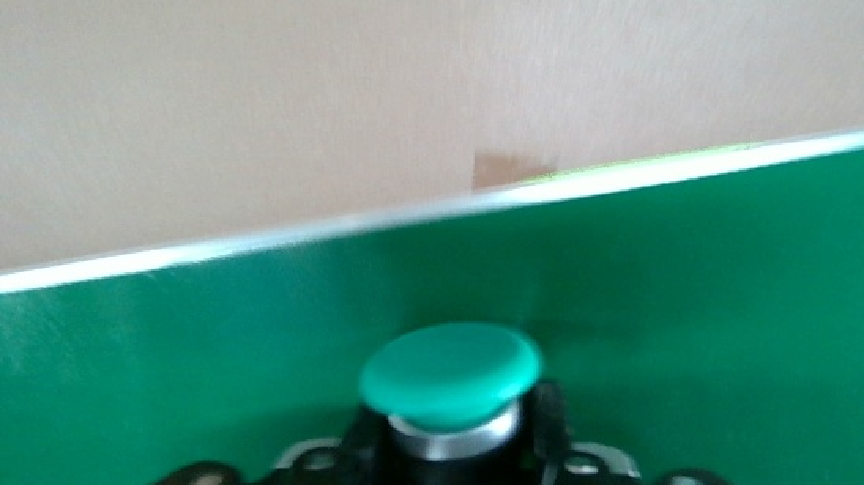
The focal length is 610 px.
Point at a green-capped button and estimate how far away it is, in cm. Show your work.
Position in the image: (450, 377)
Edges: (360, 390), (543, 364)
Size in the image = √((543 - 360)² + (390 - 364)²) = 185 px
True size ≈ 4.0 cm
Distance from the camera = focal length × true size / size in the image = 610 × 4.0 / 185 = 13.2 cm
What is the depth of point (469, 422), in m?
0.125
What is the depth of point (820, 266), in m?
0.139
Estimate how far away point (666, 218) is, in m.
0.141
